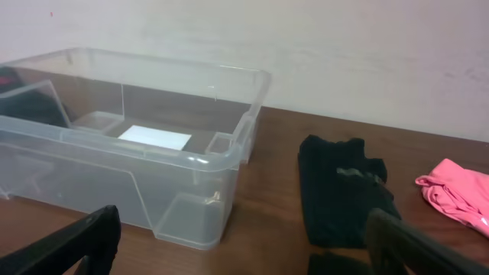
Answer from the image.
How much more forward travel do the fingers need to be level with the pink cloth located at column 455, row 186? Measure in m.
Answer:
0.210 m
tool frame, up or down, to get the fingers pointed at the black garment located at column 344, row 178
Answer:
Down
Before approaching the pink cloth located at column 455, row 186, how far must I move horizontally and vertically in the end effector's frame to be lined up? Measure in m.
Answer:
0.293 m right, then 0.132 m down
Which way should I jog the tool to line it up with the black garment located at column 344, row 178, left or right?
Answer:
Right
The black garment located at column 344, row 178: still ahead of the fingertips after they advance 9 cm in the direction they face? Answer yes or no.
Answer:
Yes
